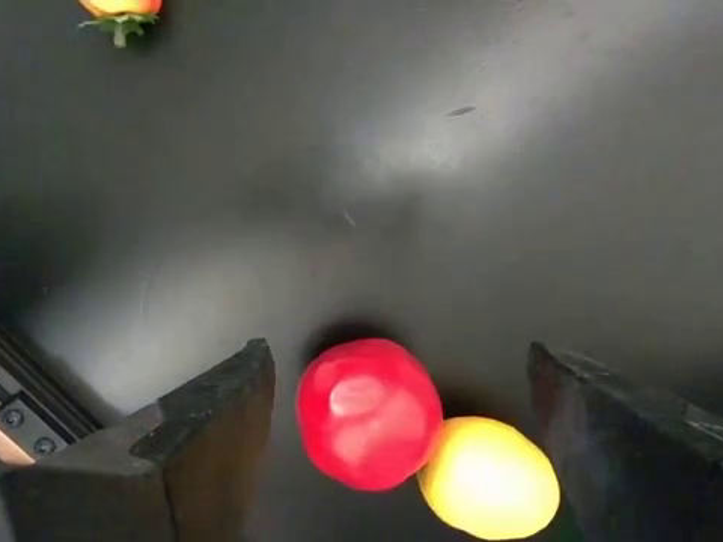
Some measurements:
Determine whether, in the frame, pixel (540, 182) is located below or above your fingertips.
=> above
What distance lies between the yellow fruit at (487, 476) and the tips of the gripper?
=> approx. 16 cm
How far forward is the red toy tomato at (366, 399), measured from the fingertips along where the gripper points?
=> approx. 9 cm
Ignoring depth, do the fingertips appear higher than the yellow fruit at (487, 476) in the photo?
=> yes
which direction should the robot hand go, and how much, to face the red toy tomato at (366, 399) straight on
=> left 1 cm, then down 7 cm
